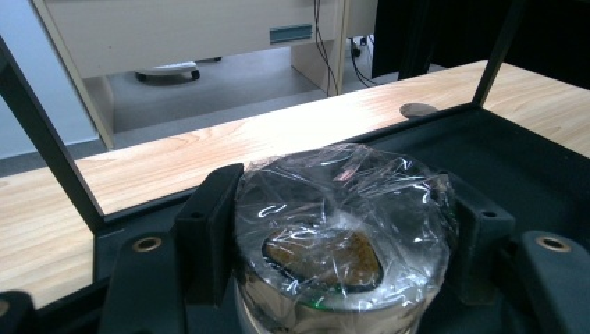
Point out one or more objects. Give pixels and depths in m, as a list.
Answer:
- short round jar (341, 215): 0.076 m

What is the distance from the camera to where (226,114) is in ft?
5.479

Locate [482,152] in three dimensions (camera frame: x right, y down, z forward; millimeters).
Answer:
(170, -14, 274)

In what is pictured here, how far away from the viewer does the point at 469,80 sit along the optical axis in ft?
1.438

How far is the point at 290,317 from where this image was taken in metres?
0.065

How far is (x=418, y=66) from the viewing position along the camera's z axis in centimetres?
125.9

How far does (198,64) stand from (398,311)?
247.5 centimetres

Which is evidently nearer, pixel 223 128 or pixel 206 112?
pixel 223 128

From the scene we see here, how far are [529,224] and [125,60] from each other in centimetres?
143.9

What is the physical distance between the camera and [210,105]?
1774 millimetres

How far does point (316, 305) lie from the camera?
0.062 metres

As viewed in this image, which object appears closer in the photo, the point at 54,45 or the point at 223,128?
the point at 223,128

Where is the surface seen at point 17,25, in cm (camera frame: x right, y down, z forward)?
(-94.3, -48.3, 102.4)

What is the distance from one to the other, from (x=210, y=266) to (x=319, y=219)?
2.8cm

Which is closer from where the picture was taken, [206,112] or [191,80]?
[206,112]

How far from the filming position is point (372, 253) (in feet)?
0.226

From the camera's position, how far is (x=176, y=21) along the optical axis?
124.0cm

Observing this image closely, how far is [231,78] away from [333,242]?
2.154 m
